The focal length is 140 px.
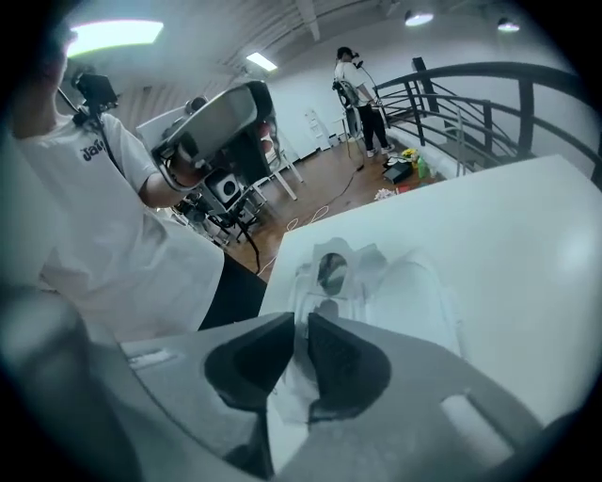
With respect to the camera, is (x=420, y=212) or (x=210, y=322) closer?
(x=420, y=212)

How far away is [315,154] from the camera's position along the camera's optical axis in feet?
12.293

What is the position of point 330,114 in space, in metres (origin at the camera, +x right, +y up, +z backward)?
(0.740, 3.453, -3.053)

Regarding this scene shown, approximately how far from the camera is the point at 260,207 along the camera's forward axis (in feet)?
11.400

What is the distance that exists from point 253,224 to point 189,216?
1555 millimetres

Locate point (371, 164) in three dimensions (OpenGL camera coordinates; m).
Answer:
(1.061, 1.220, -1.946)

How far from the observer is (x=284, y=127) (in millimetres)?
3396

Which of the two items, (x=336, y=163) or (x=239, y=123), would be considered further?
(x=336, y=163)

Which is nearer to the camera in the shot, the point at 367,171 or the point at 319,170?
the point at 367,171

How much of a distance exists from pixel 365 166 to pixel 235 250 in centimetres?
292.0

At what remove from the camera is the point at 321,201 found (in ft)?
6.839

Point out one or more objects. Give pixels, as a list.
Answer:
- pack [395, 293]
- crumpled white wipe [287, 392]

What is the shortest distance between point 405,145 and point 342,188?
1.264m

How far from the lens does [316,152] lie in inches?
153.38

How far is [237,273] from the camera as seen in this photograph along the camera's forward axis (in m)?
0.367

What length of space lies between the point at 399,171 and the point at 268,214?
240.8cm

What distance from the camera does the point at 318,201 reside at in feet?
6.991

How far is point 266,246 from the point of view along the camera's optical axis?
7.261ft
